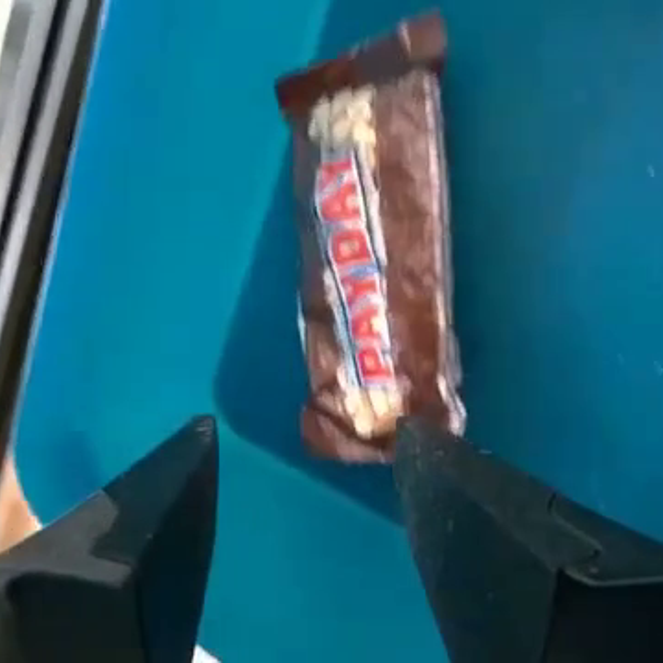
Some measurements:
[request] What's the straight-line gap from fingertip to the brown bar at <374, 240>? In cm, please.
[reply] 5.2
